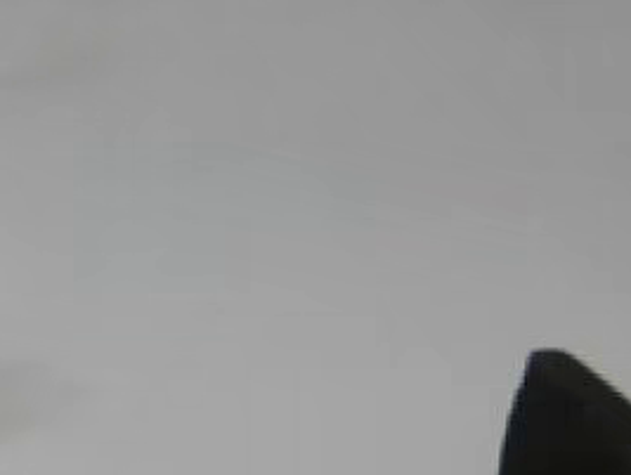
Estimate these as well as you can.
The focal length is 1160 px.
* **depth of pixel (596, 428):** 10cm
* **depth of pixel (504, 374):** 38cm
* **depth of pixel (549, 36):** 46cm
